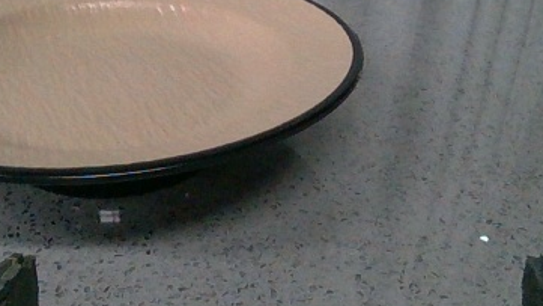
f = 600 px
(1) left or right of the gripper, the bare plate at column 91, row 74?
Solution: left
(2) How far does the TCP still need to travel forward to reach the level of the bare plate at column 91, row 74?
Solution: 8 in
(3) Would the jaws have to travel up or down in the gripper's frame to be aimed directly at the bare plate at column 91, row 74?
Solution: down
